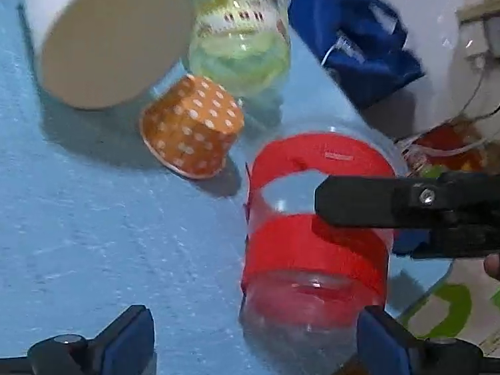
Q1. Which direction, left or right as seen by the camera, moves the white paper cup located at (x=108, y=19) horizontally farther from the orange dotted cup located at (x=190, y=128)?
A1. left

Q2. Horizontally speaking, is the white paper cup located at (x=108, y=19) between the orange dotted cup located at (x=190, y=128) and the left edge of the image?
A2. yes

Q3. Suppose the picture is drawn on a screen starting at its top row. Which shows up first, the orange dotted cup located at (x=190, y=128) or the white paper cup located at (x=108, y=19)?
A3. the white paper cup

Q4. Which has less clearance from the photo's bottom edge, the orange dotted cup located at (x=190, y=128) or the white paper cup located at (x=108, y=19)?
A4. the orange dotted cup

